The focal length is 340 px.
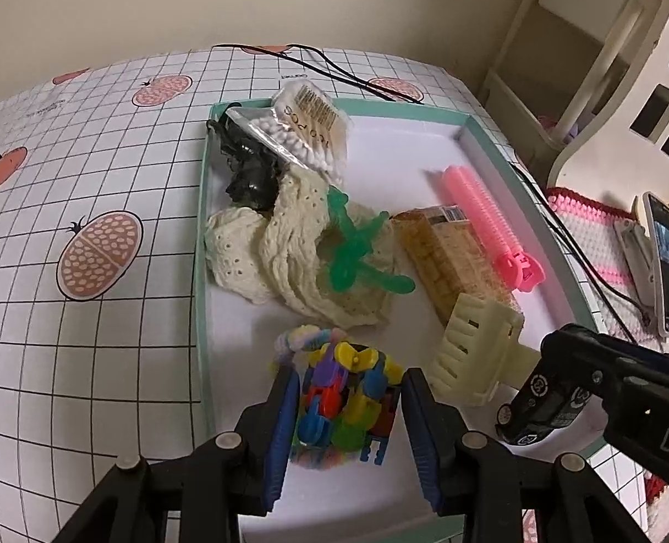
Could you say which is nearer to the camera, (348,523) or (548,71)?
(348,523)

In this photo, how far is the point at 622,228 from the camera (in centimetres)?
29.6

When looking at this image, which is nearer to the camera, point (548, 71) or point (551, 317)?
point (551, 317)

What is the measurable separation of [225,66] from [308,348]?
357mm

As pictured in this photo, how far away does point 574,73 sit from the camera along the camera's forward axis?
42.1 centimetres

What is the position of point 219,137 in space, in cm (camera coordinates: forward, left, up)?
(18.9, 7.1, 8.3)

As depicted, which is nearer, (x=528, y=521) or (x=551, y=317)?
(x=528, y=521)

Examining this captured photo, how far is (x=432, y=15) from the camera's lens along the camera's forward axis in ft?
1.256

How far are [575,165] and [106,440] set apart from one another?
43.7cm

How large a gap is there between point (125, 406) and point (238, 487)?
4.39 inches

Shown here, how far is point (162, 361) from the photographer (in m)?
0.154

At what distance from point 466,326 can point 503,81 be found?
0.514m

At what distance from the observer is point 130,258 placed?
0.596 ft

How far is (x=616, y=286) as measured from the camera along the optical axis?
0.257 m

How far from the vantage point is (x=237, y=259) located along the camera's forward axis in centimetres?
15.7

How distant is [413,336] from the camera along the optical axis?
0.593 feet

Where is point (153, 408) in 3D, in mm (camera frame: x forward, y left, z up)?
(140, 90, -66)

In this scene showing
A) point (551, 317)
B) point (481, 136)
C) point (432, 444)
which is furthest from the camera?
point (481, 136)

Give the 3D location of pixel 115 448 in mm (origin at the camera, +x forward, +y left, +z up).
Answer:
(124, 110, -85)

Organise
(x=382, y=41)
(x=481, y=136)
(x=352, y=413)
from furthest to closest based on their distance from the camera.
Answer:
(x=382, y=41) → (x=481, y=136) → (x=352, y=413)

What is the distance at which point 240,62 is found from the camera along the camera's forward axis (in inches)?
13.31

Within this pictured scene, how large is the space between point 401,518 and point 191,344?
5.41 inches

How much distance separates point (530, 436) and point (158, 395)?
18.8 cm
